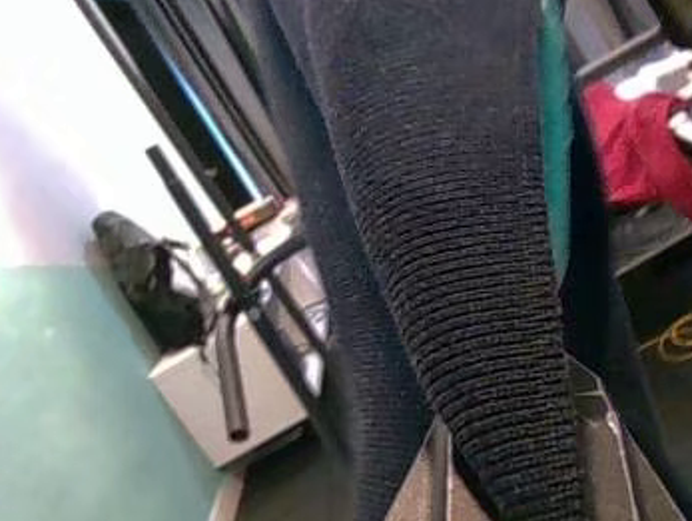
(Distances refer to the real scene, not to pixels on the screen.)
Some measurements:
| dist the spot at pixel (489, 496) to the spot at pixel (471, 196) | 3.3 cm |
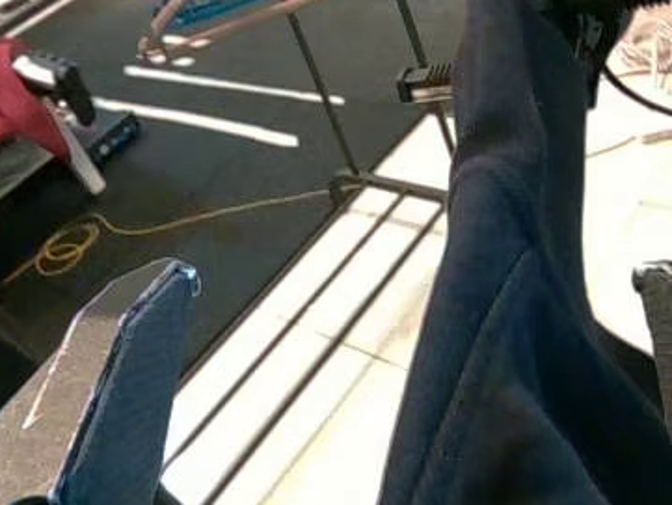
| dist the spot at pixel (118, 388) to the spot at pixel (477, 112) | 15.4 cm |
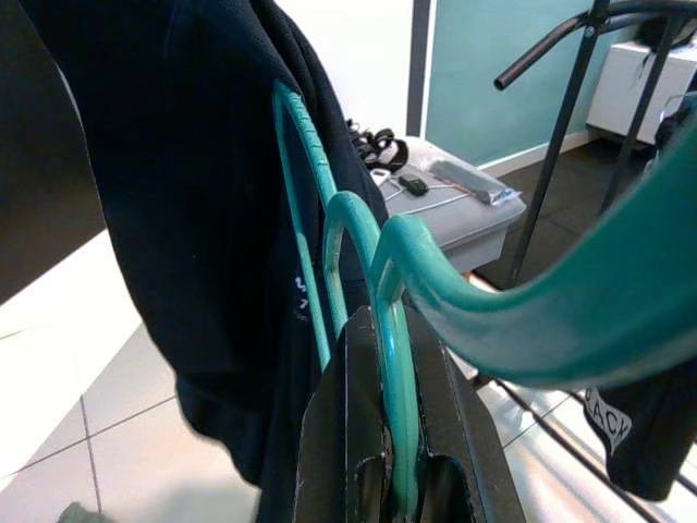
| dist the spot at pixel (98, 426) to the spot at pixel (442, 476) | 118.4 cm |
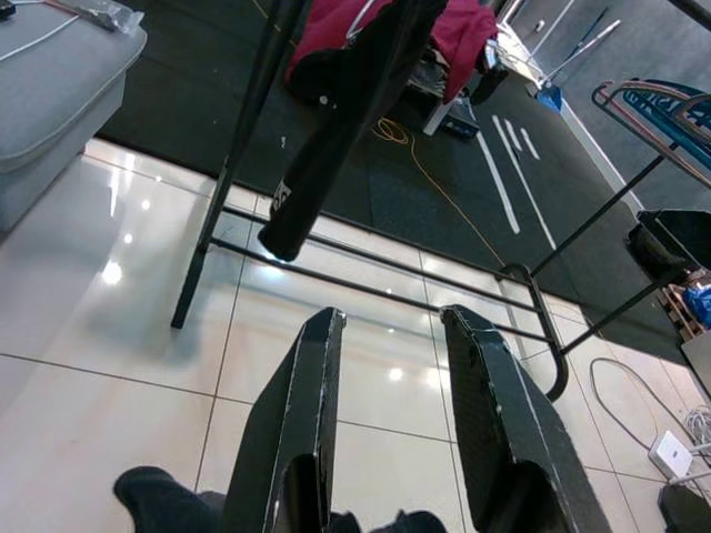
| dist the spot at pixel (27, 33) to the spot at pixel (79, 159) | 36.4 cm |
